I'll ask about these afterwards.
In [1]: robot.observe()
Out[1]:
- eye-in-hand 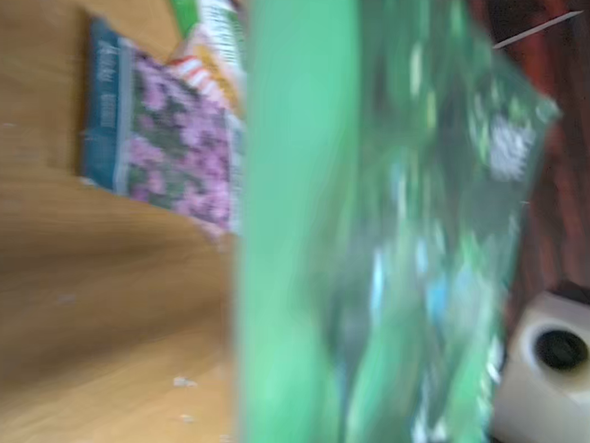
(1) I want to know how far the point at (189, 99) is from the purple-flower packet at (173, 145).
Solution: 5.1 centimeters
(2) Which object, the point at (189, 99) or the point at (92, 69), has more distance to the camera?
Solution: the point at (189, 99)
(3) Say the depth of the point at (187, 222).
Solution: 30.4 centimeters
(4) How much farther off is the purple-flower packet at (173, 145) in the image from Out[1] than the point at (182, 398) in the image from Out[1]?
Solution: 4.3 centimeters
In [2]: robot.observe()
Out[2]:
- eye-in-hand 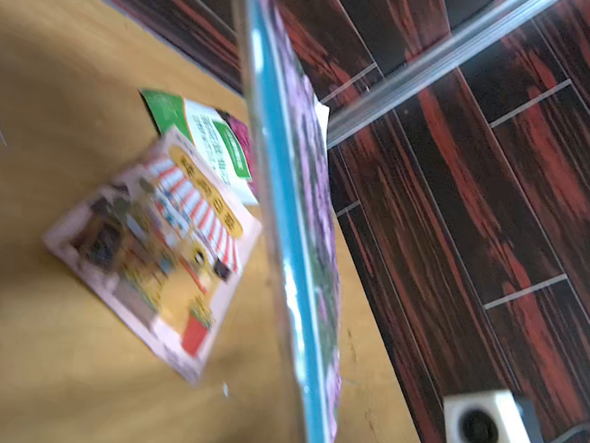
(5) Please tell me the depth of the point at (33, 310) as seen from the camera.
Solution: 17.5 centimeters
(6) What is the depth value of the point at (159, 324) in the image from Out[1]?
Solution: 25.7 centimeters
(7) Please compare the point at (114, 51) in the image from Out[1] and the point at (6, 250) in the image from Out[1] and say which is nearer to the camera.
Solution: the point at (6, 250) in the image from Out[1]
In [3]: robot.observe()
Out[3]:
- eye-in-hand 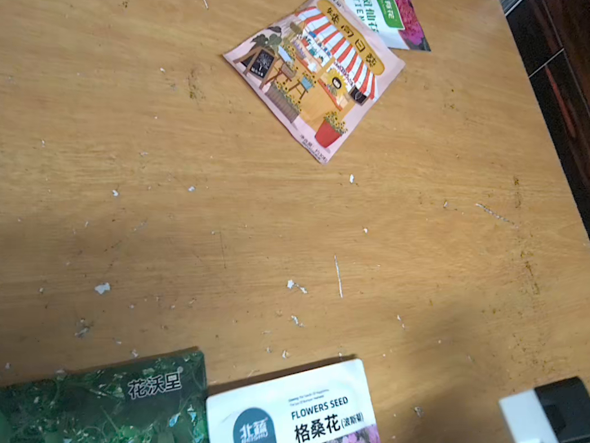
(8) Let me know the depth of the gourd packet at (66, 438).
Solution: 18.4 centimeters
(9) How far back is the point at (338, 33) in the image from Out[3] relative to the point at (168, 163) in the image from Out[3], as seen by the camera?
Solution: 12.6 centimeters
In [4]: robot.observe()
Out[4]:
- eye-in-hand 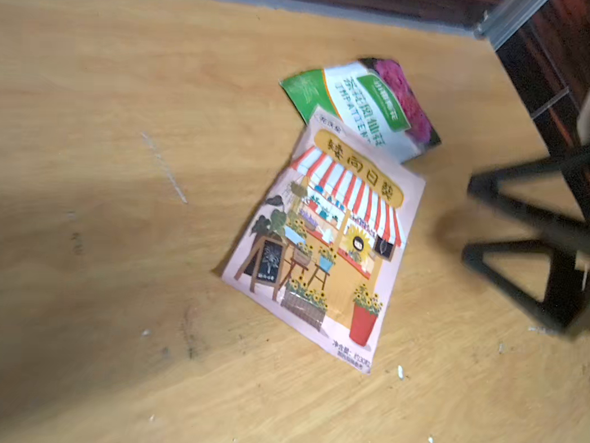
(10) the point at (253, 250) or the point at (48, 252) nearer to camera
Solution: the point at (48, 252)
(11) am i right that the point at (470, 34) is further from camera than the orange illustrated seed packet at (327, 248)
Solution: yes
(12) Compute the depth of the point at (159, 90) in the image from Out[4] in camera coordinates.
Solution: 27.0 centimeters
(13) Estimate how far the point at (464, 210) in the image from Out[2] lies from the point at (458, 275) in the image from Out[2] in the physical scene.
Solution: 9.3 centimeters
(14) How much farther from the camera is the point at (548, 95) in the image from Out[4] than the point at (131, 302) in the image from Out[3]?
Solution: 30.4 centimeters
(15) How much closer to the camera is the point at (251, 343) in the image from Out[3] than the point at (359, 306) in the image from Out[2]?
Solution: 28.9 centimeters
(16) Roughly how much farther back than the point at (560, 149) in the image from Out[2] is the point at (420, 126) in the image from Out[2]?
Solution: 10.1 centimeters
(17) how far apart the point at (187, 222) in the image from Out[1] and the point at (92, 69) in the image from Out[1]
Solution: 11.4 centimeters
